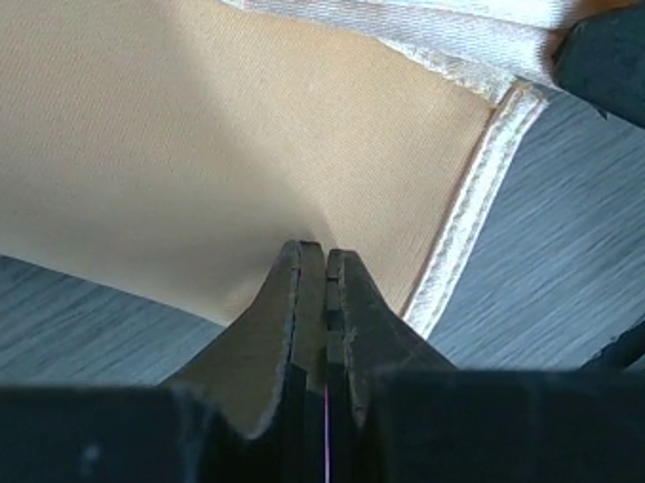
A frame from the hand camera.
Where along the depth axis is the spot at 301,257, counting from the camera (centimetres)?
The z-distance from the camera to the spot at 301,257 is 13.6 cm.
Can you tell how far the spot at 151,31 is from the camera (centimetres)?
Along the camera's viewing axis, the spot at 151,31 is 11.6 cm out.
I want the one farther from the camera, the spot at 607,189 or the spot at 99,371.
Ranking the spot at 607,189 and the spot at 99,371 by depth, the farther comes out as the spot at 607,189.
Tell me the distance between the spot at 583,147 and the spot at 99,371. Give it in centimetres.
The vector from the spot at 583,147 to the spot at 99,371 has a length of 13.0 cm.
